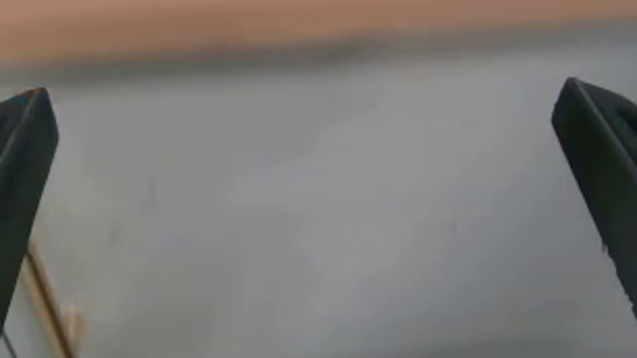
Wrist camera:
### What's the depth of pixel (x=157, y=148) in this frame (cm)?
Looks like 26.6 centimeters.

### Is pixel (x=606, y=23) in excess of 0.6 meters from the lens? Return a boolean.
false

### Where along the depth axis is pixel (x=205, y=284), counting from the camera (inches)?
Roughly 13.5 inches from the viewpoint.

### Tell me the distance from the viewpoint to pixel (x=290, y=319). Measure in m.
The camera is 0.382 meters from pixel (x=290, y=319).

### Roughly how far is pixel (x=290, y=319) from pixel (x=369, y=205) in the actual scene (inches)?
About 3.9 inches, straight-line.

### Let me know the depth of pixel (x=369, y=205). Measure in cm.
The depth is 31.8 centimeters.

